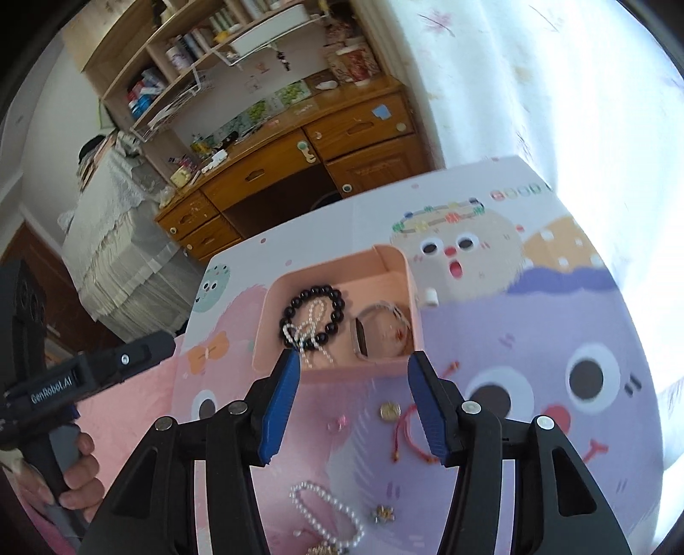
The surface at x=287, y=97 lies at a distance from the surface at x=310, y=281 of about 48.5 inches.
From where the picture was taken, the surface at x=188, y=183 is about 36.9 inches away.
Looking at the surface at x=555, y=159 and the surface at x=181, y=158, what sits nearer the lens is the surface at x=555, y=159.
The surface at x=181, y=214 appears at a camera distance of 37.5 inches.
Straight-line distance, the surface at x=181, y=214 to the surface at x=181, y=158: 17.6 inches.
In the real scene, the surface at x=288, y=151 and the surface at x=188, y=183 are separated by 21.3 inches, point to point.
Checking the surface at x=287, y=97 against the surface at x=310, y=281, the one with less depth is the surface at x=310, y=281.
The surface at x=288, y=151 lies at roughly 31.0 inches from the camera.
